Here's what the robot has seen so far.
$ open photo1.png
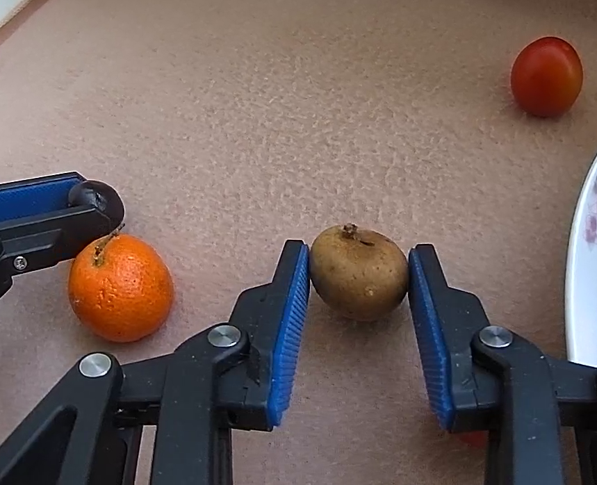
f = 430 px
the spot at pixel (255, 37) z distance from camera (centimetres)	20.2
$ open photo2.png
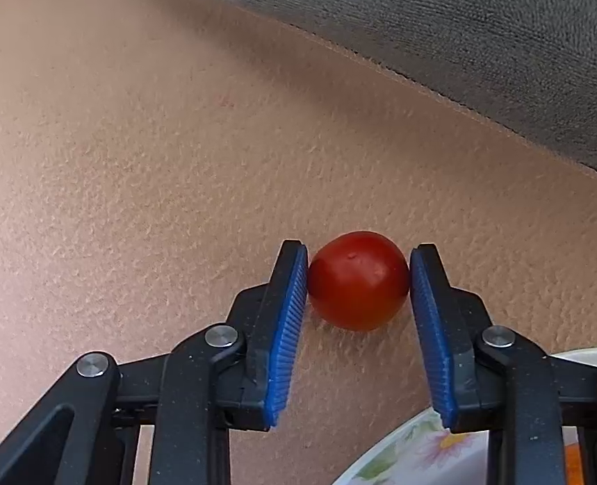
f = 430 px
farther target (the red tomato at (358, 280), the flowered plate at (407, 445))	red tomato
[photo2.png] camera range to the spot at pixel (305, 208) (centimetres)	15.3
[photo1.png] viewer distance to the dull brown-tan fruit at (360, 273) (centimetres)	11.2
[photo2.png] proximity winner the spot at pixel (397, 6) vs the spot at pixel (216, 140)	spot at pixel (397, 6)
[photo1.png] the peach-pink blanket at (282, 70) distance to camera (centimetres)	18.8
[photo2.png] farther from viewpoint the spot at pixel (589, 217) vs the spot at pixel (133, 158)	spot at pixel (133, 158)
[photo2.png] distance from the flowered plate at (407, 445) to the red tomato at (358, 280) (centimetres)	4.9
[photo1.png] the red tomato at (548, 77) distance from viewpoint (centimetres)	13.2
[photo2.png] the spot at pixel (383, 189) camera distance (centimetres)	15.1
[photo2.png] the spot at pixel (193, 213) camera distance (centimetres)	15.6
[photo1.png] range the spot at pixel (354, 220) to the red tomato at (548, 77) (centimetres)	9.1
